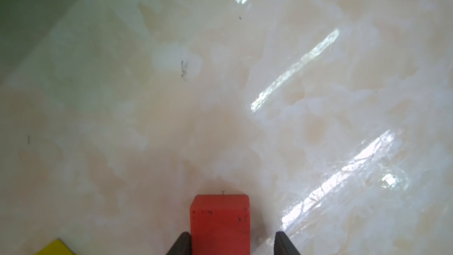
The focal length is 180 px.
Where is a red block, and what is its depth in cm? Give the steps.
Pixel: (220, 213)
Endpoints: (192, 249), (250, 248)
Apparent size = √((250 - 192)² + (249 - 248)²) = 58 px
Physical size ≈ 2.8 cm
Depth = focal length · physical size / apparent size = 180 · 2.8 / 58 = 8.7 cm
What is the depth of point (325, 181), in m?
0.099
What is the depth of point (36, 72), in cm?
9.4
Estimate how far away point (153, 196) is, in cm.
10.3
